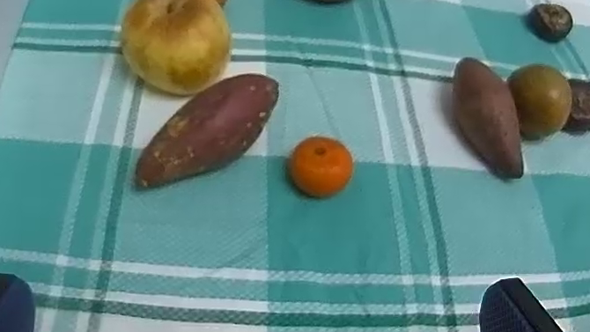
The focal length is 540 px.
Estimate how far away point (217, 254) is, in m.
0.264
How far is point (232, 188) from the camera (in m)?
0.290
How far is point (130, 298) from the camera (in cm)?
24.3
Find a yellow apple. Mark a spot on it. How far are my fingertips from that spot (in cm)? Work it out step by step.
Where the fingertips would meet: pixel (252, 266), depth ~ 13.1 cm
Yellow apple: pixel (174, 36), depth ~ 29.9 cm
Forward = object depth - fingertip depth = 29.9 - 13.1 = 16.8 cm
Right of the fingertips ~ -4.4 cm
Down from the fingertips ~ -8.4 cm
Total distance = sqrt(forward**2 + right**2 + down**2) = sqrt(16.8**2 + (-4.4)**2 + (-8.4)**2) = 19.3 cm
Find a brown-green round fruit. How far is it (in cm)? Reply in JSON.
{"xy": [542, 92], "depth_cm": 31.4}
